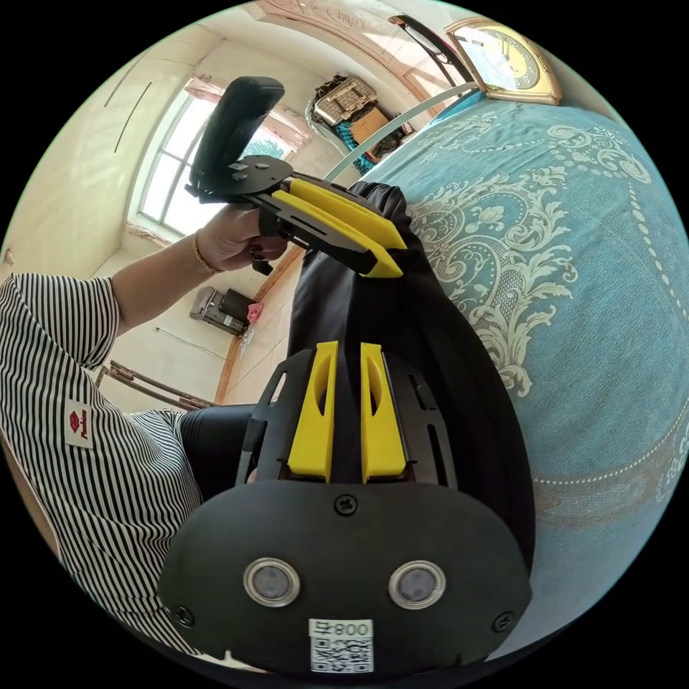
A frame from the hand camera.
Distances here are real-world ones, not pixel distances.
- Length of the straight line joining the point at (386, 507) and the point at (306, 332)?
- 340 millimetres
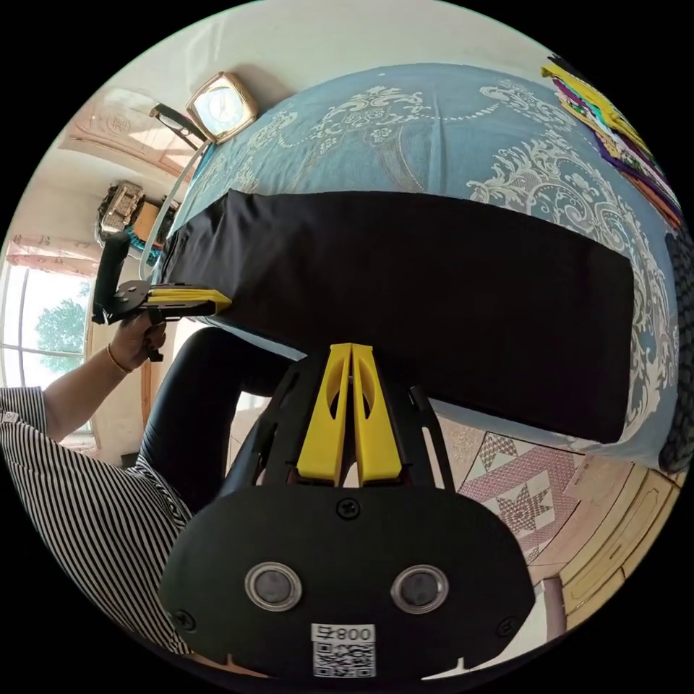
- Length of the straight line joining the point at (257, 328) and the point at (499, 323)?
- 352 millimetres
